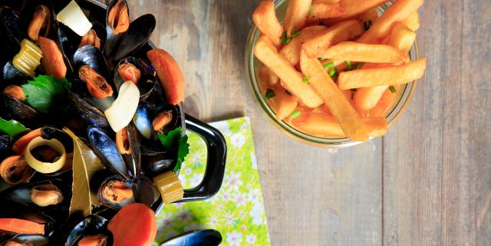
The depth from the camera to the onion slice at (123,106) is 56.3 centimetres.
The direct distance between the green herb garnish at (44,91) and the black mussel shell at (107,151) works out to 6.4 centimetres.
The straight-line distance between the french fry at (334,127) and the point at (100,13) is 20.9 centimetres.
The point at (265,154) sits 71.2 centimetres from the camera.
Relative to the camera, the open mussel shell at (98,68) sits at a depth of 57.4 centimetres.
